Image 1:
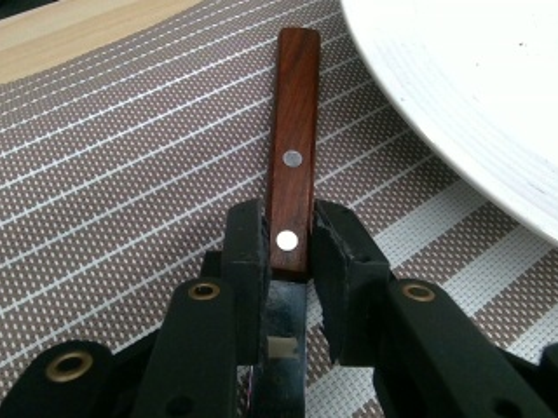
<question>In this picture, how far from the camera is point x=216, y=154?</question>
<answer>0.126 meters.</answer>
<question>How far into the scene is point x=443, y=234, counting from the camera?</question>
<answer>0.121 meters.</answer>
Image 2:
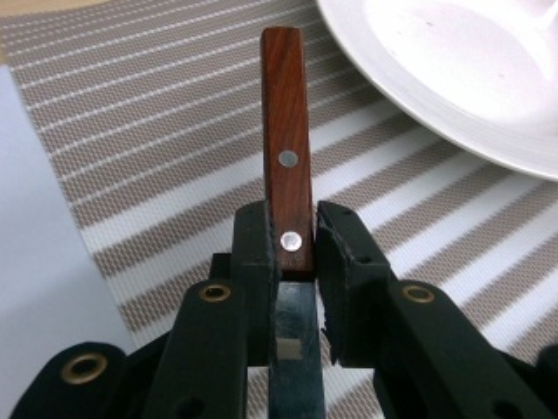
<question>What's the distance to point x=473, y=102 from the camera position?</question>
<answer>0.203 meters.</answer>
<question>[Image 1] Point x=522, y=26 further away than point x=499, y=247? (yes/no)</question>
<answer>Yes.</answer>
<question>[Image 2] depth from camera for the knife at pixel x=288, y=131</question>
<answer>0.104 meters.</answer>
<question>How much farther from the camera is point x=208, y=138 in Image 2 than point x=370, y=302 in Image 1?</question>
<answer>0.096 meters.</answer>
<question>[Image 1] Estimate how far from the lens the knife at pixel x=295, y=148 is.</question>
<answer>0.104 meters.</answer>
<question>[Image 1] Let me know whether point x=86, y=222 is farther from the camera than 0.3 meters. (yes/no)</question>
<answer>No.</answer>
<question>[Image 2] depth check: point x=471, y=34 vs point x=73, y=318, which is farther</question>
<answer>Point x=471, y=34.</answer>
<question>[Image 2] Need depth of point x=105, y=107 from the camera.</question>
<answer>0.167 meters.</answer>
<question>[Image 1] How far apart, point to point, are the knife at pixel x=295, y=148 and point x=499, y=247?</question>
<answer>0.071 meters.</answer>
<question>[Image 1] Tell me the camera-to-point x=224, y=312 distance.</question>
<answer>0.064 meters.</answer>
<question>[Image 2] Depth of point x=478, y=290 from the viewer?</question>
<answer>0.165 meters.</answer>
